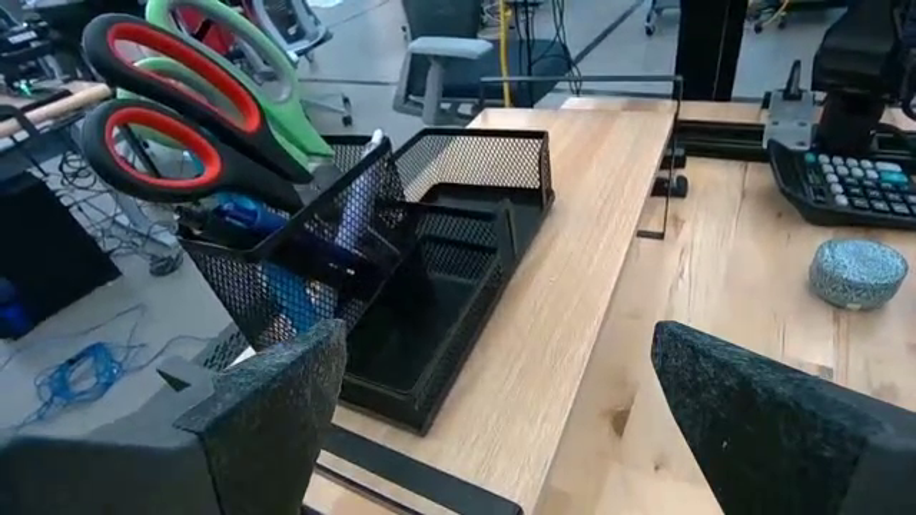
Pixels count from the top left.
How far to the side of the end effector does the organizer located at column 452, row 195 lie? Give it in centimeters.
With respect to the gripper tips, the lateral displacement of the organizer located at column 452, row 195 is 1.8 cm to the left.
how far ahead along the gripper direction is the organizer located at column 452, row 195
Give it in centimeters.
The organizer located at column 452, row 195 lies ahead of the gripper tips, along the gripper axis, by 28.1 cm.
